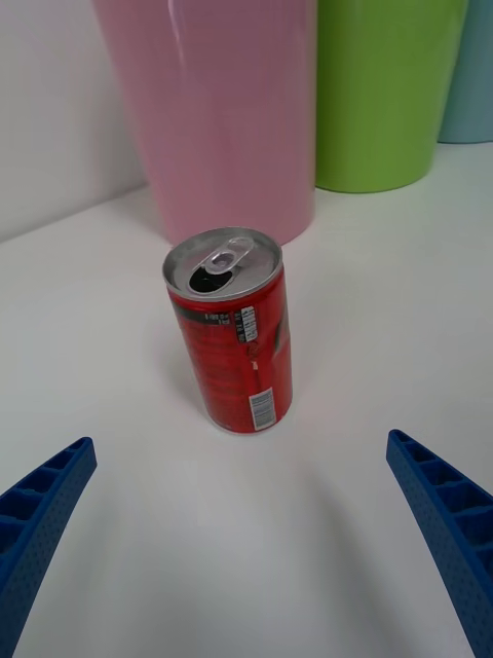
Starting from the middle of the photo, should the arm slide right or left to avoid the lime green plastic bin at (x=384, y=85)?
=> Left
If this photo were cut into a left photo and a right photo, which one, left or right, would the lime green plastic bin at (x=384, y=85) mostly fit into?
=> Right
